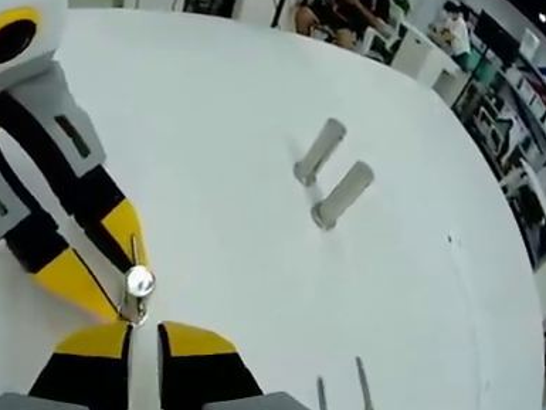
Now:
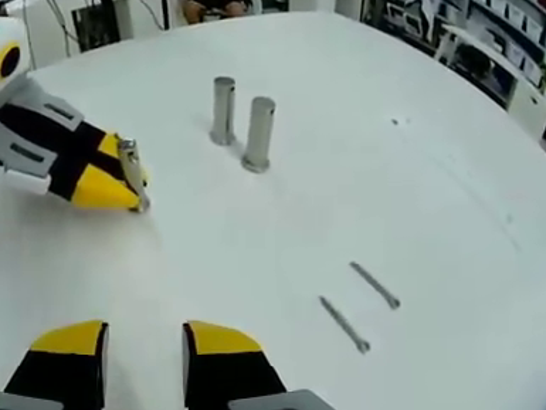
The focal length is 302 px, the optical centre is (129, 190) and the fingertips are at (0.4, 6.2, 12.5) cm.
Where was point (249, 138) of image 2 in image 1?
[332, 194]
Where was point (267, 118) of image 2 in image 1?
[359, 187]
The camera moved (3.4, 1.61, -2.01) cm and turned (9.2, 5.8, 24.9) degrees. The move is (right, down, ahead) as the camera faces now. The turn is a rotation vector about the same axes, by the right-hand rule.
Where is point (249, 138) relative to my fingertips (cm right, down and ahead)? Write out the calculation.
Same point in image 1: (332, 194)
Lens distortion: too large to triangulate
Depth by eye ≈ 23.8 cm
Right of the camera ≈ 10.1 cm
Down from the camera ≈ -4.4 cm
From the fingertips = (right, down, depth) − fingertips = (10.1, -4.4, 23.8) − (0.4, 6.2, 12.5) = (9.7, -10.6, 11.3) cm
Between the fingers? no
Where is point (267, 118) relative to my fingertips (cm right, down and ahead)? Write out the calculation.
Same point in image 1: (359, 187)
Lens distortion: too large to triangulate
Depth by eye ≈ 21.4 cm
Right of the camera ≈ 10.8 cm
Down from the camera ≈ -5.7 cm
From the fingertips = (right, down, depth) − fingertips = (10.8, -5.7, 21.4) − (0.4, 6.2, 12.5) = (10.4, -11.9, 8.9) cm
Between the fingers? no
